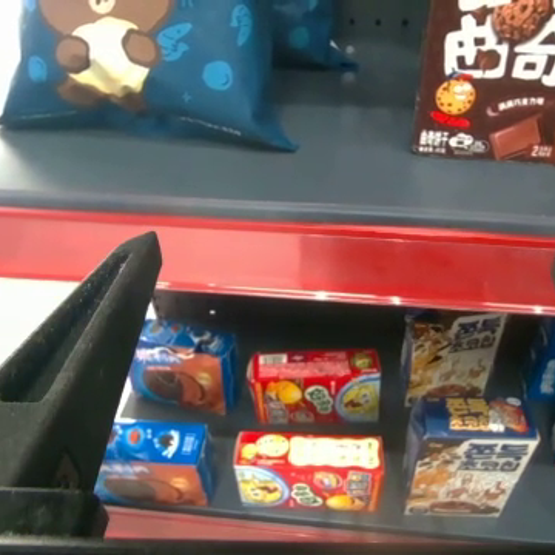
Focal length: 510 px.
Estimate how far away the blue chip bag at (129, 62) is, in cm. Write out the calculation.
Actual size ≈ 14.1 cm
Opposite edges: (21, 54), (270, 74)
Size in the image = √((270 - 21)² + (74 - 54)²) = 250 px
Distance from the camera = focal length · actual size / size in the image = 510 · 14.1 / 250 = 28.8 cm
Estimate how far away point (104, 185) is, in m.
0.28
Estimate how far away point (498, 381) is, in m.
0.64
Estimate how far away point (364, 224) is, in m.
0.26
